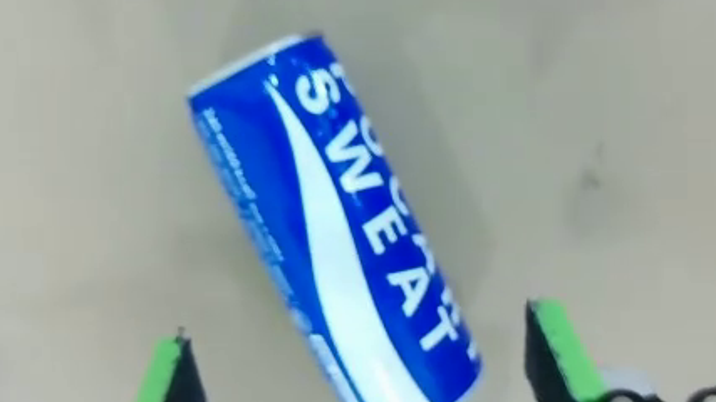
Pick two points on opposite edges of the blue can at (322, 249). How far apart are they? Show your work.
Real size: about 4.8 cm
Edge pixels: (272, 275), (408, 207)
Apparent size = sqrt((408 - 272)^2 + (275 - 207)^2) = 152 px
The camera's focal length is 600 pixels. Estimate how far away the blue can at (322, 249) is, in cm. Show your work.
Distance from the camera = focal length * real size / apparent size = 600 * 4.8 / 152 = 18.9 cm
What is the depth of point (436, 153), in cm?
23.6
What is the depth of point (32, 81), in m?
0.207
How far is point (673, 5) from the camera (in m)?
0.254
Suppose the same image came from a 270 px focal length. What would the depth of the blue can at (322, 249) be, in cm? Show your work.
Distance from the camera = focal length * real size / apparent size = 270 * 4.8 / 152 = 8.5 cm
